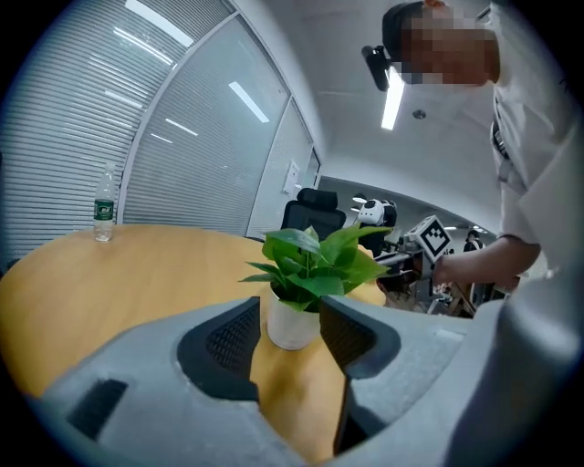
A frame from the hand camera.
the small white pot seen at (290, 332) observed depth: 0.166 m.
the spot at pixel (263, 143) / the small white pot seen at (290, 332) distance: 1.516 m.
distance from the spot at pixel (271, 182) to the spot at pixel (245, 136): 0.638 m.
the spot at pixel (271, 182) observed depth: 1.586 m.
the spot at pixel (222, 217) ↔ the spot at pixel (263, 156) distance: 0.755 m.
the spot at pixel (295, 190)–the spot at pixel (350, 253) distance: 2.166 m.
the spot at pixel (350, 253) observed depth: 0.187 m.
